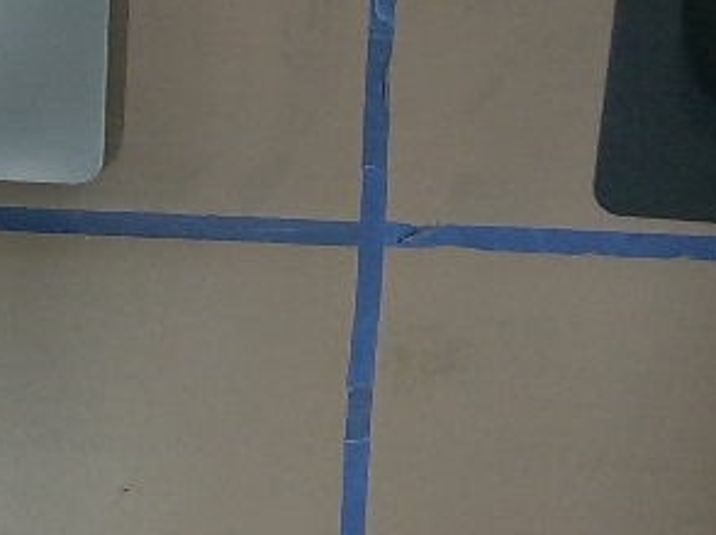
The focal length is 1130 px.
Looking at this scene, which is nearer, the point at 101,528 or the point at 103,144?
the point at 103,144

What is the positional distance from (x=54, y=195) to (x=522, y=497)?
8.82 inches

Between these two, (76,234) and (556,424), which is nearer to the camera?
(76,234)

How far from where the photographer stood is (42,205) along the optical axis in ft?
1.426

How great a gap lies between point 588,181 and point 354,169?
0.298 feet

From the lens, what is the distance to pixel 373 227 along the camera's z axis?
1.472 ft

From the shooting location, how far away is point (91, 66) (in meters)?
0.421

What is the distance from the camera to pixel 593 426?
1.547ft

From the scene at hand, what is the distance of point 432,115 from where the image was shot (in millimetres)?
443

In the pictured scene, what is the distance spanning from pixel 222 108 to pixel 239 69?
1.6 cm

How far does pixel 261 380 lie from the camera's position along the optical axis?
0.455 metres

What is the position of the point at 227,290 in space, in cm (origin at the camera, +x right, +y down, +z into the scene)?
(-5.2, 0.9, 44.8)

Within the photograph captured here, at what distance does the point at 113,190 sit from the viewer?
17.17 inches

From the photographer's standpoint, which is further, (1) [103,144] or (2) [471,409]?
(2) [471,409]

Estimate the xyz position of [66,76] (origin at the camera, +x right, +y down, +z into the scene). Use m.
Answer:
(-0.111, -0.073, 0.421)

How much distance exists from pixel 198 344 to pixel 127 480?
64mm

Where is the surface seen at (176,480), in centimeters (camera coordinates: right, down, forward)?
(-7.4, 8.7, 45.9)

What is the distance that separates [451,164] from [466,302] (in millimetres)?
56

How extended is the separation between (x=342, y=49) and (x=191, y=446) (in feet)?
0.556

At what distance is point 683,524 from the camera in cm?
48.2

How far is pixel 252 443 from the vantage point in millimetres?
459
